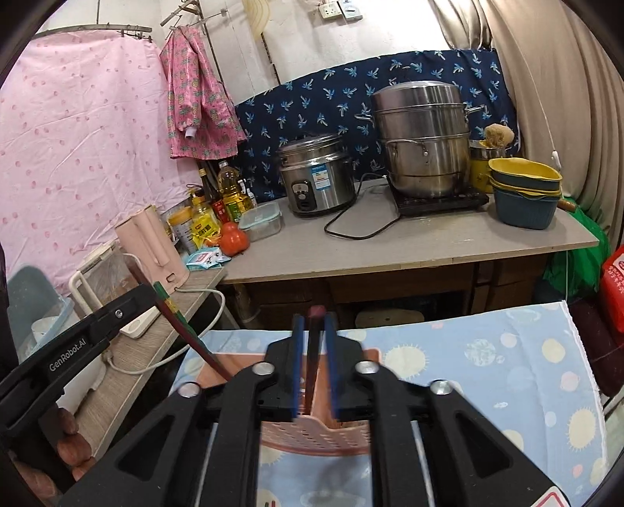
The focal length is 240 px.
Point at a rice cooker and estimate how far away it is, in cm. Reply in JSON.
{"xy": [315, 166], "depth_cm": 71.3}
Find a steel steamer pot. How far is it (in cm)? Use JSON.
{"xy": [421, 118], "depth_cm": 47.9}
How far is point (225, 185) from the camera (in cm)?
85.9
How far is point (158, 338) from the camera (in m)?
0.43
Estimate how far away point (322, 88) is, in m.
0.78
